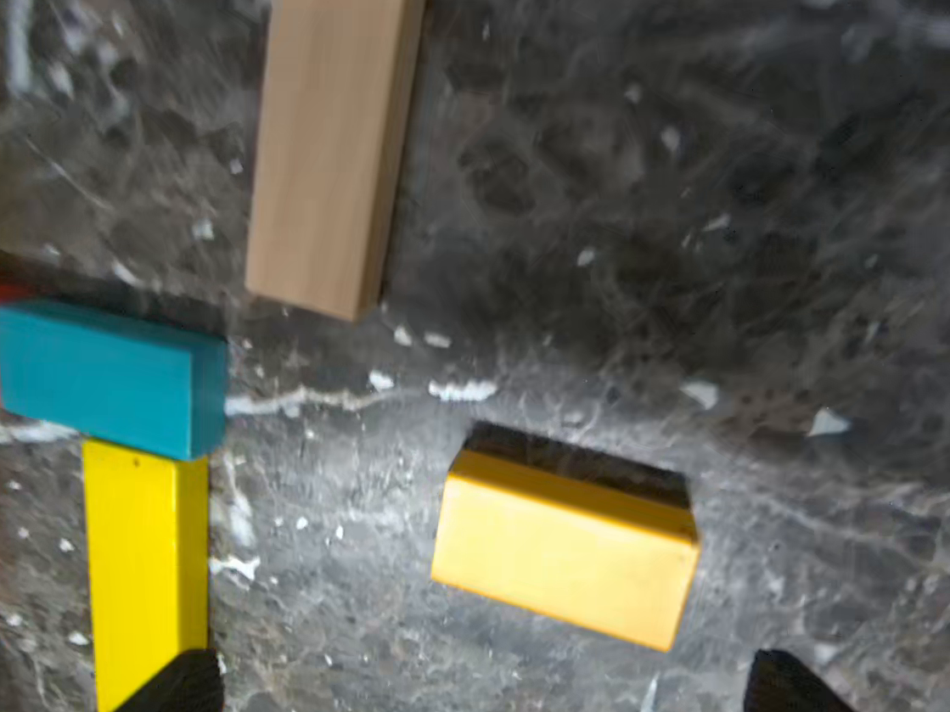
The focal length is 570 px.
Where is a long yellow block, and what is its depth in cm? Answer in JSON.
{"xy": [145, 492], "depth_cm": 15.8}
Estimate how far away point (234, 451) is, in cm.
16.7
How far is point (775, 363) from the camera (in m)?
0.131
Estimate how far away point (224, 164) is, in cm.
14.8
